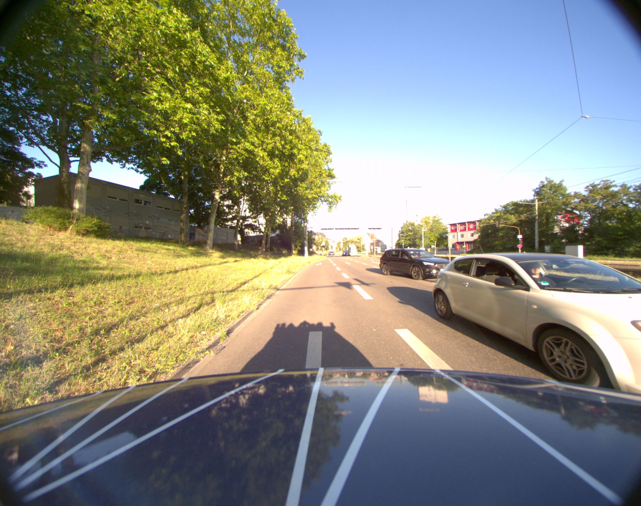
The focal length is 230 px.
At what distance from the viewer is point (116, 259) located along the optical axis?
9.65 meters

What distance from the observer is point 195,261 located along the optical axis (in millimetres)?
13924

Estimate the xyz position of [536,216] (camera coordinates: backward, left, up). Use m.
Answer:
(-43.93, -41.91, 7.67)

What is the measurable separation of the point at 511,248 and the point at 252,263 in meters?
57.2

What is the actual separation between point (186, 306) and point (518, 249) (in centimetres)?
6113

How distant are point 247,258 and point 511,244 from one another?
54436 mm

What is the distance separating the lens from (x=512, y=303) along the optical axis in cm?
310

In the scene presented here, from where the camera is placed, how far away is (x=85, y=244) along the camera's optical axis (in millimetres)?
10035

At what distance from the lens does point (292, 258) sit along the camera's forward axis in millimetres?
35478

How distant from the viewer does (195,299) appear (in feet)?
24.0

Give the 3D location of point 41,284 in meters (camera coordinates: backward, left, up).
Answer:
(-5.45, 6.78, -0.71)

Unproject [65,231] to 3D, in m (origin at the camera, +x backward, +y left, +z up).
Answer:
(-10.06, 11.46, 1.06)

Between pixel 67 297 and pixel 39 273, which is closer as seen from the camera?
pixel 67 297

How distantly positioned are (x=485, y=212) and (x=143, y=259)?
66.1m

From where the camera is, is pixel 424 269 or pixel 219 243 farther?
pixel 219 243

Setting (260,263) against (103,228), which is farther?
(260,263)

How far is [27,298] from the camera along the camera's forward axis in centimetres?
475

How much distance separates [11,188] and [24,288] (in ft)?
80.0

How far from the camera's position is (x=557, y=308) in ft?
8.57

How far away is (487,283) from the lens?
162 inches

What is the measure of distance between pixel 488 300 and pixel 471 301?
343 millimetres

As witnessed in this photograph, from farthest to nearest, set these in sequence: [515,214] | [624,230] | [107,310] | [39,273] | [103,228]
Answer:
[515,214], [624,230], [103,228], [39,273], [107,310]

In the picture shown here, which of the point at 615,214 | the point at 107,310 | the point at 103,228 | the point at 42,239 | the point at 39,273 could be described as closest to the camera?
the point at 107,310
